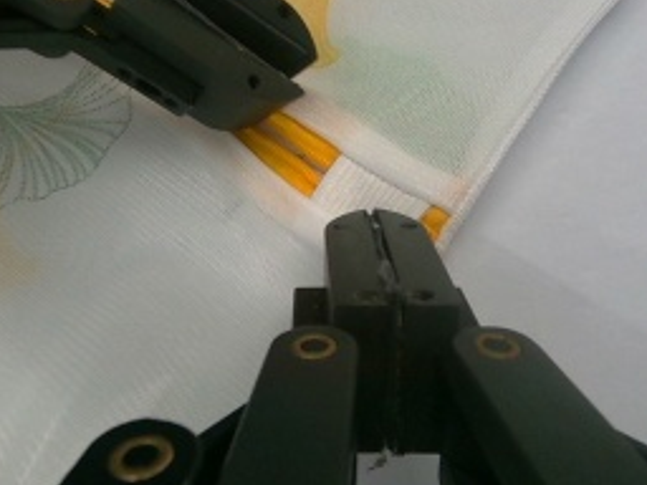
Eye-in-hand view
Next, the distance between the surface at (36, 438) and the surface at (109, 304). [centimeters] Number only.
2.9
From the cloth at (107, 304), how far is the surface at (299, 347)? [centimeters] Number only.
6.8
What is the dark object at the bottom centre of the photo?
A robot gripper
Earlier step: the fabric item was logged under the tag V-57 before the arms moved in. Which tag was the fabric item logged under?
The fabric item was logged under the tag V-57.
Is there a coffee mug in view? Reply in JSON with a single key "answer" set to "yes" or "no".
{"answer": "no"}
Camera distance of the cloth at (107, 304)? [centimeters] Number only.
11.7
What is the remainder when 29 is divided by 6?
The remainder is 5, because 6 times 4 is 24 and 29 minus 24 is 5.
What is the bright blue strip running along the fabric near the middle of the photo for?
The bright strip along the fabric is orange, not blue, and it looks like part of a zipper.
